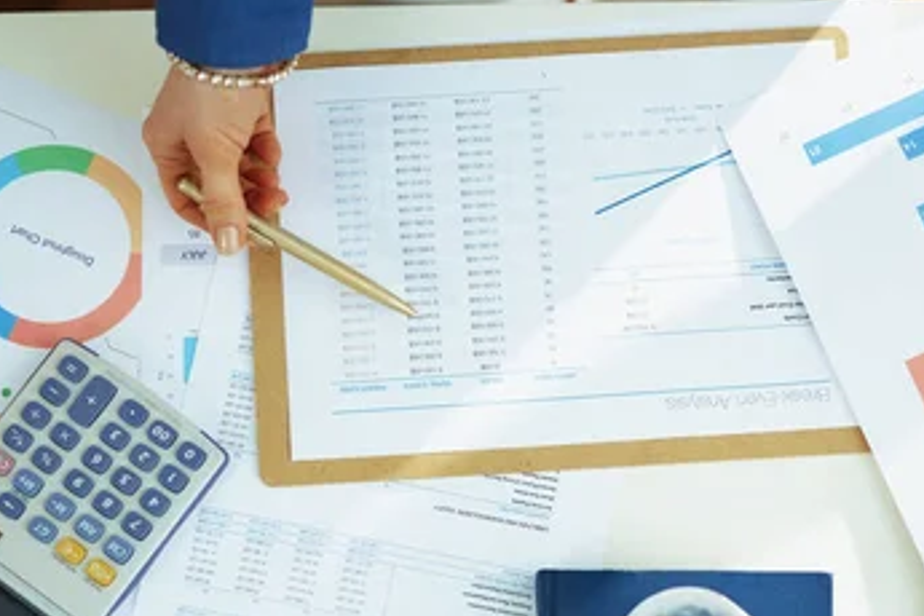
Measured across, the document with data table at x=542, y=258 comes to 210 mm.
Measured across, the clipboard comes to 246 mm.
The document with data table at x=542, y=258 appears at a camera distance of 1198 mm.
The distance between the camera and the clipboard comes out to 1187 mm.
